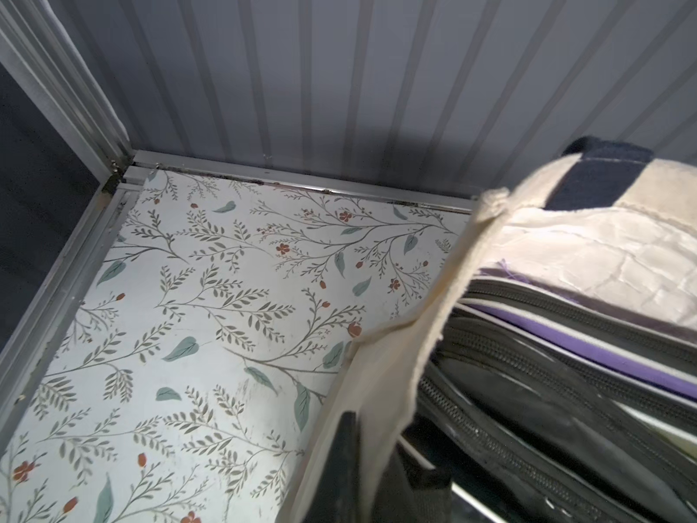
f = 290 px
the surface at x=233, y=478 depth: 26 cm
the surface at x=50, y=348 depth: 30 cm
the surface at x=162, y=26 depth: 31 cm
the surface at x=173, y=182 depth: 39 cm
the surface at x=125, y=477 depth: 25 cm
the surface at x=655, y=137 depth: 35 cm
